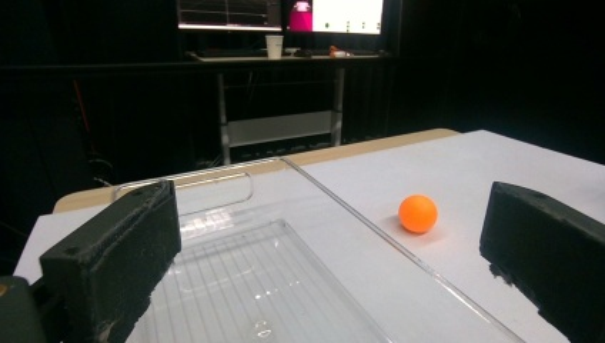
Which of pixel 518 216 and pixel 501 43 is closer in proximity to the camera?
pixel 518 216

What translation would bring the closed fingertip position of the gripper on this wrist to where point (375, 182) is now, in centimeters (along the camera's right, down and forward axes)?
(9.8, 0.8, 34.1)

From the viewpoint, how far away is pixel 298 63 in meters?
1.222

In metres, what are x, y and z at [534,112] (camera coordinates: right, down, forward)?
(0.741, -0.190, 0.982)

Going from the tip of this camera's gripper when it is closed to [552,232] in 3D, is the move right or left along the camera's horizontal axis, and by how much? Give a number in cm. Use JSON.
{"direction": "right", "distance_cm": 4.4}

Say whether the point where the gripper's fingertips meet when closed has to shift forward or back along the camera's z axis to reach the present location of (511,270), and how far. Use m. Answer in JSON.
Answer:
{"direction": "back", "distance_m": 0.039}

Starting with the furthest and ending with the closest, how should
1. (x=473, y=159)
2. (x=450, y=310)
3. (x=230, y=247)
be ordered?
(x=473, y=159) > (x=230, y=247) > (x=450, y=310)

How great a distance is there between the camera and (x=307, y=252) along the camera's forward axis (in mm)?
310

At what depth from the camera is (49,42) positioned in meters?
0.939

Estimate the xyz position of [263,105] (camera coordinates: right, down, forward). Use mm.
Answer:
(-238, -403, 1877)

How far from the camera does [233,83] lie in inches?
69.25

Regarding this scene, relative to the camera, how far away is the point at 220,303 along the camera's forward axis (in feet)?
0.820

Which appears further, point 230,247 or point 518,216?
point 230,247

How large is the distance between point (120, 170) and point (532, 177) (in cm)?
151.0

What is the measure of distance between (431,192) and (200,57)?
4.084 feet

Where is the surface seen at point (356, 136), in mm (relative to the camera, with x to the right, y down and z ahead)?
(431, -284, 2507)

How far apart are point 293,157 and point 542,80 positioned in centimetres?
89.2

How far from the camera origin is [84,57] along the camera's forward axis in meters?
1.210

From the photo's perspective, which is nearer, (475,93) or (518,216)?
(518,216)

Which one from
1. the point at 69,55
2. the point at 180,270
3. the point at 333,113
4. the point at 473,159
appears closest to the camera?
the point at 180,270

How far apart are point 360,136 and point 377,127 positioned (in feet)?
0.553

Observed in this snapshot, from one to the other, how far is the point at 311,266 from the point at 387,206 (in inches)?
5.96

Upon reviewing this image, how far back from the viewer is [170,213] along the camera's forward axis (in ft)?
0.265

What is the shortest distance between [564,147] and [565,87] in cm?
17.3

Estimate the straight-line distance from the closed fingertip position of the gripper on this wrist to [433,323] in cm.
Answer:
13.2

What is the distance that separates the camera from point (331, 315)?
242 mm

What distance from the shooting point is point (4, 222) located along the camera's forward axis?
1052 millimetres
